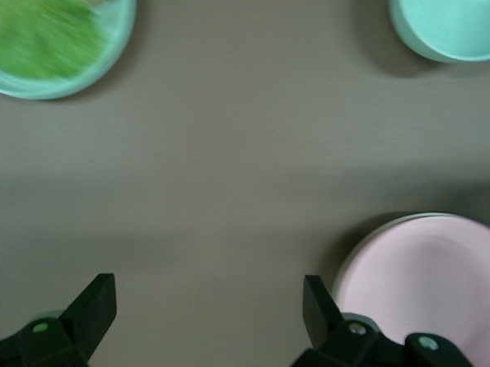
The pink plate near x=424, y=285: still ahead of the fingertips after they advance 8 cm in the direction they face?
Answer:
Yes
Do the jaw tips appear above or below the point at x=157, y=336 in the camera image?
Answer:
In the camera image, the jaw tips are above the point at x=157, y=336.
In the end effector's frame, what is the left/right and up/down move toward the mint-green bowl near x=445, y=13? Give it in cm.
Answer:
Shift 23.4 cm right and 21.3 cm up.
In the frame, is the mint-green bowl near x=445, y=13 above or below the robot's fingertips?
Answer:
In the frame, the mint-green bowl near x=445, y=13 is above the robot's fingertips.
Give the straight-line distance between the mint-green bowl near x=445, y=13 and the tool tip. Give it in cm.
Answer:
Looks like 36.6 cm.
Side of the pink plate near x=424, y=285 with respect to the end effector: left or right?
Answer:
It's right for the pink plate near x=424, y=285.
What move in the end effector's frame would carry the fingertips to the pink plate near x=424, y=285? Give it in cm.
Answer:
Move the gripper 21.9 cm right, 7.3 cm down and 16.9 cm forward.
